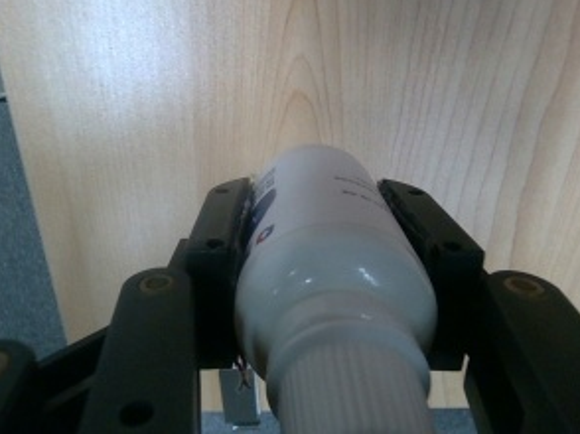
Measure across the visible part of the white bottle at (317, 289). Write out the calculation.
Real size ≈ 3.1 cm
Edges: (237, 289), (431, 289)
Size in the image = 431 - 237 = 194 px
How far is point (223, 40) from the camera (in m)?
0.17
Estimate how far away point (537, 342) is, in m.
0.06
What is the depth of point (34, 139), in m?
0.19
